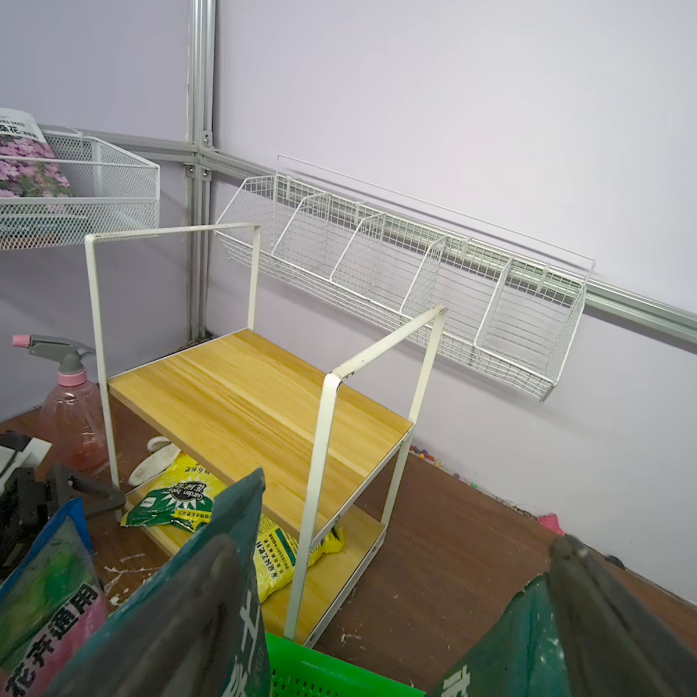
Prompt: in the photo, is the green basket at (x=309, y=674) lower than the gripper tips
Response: yes

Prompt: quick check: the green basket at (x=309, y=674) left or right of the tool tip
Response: left

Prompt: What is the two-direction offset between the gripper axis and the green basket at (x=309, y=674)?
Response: left by 7.0 centimeters / down by 29.4 centimeters

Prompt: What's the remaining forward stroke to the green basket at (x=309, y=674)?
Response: 11.3 centimeters

